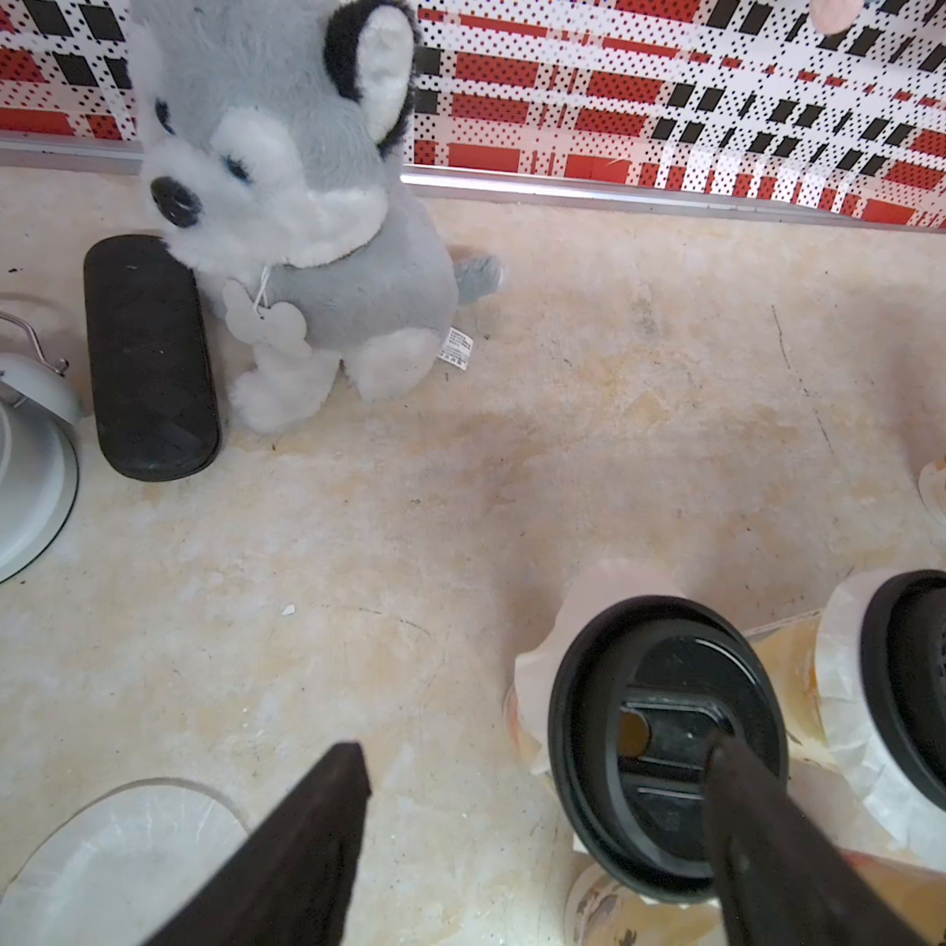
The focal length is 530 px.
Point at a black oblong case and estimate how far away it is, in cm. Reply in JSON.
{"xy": [148, 359], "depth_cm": 32.2}
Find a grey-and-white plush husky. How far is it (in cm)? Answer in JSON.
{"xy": [292, 203], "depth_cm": 22.9}
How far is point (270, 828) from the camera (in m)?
0.07
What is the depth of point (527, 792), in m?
0.32
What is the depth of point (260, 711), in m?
0.30
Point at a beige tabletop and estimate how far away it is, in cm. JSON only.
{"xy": [588, 409], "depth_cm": 42.5}
